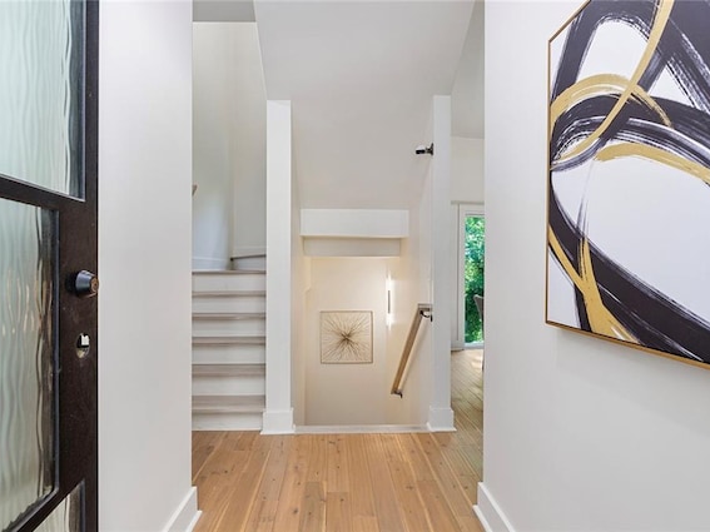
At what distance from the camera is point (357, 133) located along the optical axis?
2.97m

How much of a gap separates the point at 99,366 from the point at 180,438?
625 mm

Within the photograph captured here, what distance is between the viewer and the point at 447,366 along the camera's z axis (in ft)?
8.55

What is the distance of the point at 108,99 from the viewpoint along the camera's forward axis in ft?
3.30

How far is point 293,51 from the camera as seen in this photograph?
2392 mm

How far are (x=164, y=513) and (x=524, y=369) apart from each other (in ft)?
4.36

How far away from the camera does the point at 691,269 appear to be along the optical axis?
2.27 ft

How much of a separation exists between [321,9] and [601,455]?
94.8 inches

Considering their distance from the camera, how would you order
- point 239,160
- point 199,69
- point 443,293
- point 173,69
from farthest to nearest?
point 239,160 > point 199,69 > point 443,293 > point 173,69

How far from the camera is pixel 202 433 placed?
2.43 metres

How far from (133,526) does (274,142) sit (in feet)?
7.22

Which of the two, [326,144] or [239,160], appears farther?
[239,160]

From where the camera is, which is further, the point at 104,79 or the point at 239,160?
the point at 239,160

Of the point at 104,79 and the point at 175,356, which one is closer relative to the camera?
the point at 104,79

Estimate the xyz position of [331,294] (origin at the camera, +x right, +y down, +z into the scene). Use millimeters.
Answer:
(-340, 402, 5385)

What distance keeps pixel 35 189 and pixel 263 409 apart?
2.09 metres

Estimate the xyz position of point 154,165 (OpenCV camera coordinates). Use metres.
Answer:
(-0.67, -0.33, 1.26)

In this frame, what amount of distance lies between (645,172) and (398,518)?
1541 millimetres

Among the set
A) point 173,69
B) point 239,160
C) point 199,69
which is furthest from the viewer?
point 239,160

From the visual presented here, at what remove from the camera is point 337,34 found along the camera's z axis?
2.31 m

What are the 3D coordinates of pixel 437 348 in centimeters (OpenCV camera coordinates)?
(55, 55, 258)

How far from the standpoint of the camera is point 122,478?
3.46 feet

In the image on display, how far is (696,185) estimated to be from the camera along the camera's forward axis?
68 cm
